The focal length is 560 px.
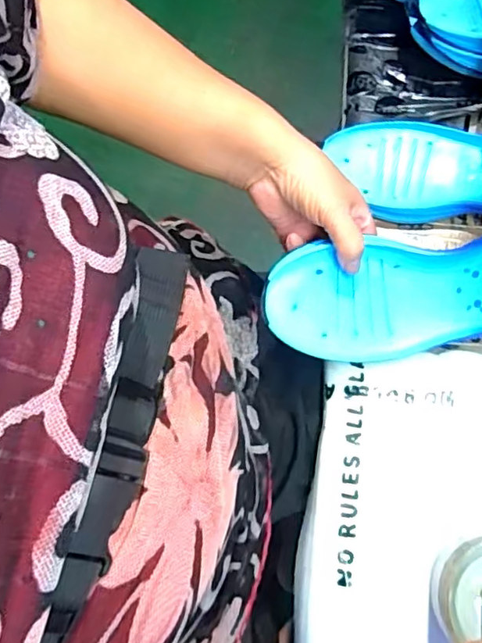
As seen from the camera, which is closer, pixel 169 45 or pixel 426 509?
pixel 169 45

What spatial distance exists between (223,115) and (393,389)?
25.7 cm

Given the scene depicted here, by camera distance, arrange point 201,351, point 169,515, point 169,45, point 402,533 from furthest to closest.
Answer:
point 402,533 > point 169,45 > point 201,351 > point 169,515

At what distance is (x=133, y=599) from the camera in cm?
29.3

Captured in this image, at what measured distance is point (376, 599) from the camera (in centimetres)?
41.8

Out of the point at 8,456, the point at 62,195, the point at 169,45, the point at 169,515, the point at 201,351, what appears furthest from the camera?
the point at 169,45

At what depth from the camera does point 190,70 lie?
0.384m

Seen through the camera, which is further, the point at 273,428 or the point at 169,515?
the point at 273,428

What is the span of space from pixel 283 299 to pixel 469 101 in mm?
302

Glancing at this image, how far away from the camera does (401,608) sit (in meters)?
0.416

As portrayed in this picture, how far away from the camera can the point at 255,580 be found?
465mm

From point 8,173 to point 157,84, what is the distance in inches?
7.72

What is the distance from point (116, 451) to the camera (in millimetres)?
282

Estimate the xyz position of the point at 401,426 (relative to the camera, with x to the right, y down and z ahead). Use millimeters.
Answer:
(132, 85, 451)

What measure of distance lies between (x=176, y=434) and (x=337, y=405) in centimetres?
19.0

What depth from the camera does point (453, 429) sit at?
44.6 cm

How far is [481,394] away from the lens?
0.449 metres

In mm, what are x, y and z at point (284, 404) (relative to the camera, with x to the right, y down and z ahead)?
(39, 68, 478)

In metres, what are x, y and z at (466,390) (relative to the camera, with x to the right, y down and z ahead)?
(0.190, 0.057, 0.452)

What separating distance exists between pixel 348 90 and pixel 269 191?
0.696 ft

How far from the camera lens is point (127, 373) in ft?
0.996

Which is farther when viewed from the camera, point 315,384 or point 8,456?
point 315,384

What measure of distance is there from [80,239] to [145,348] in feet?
0.317
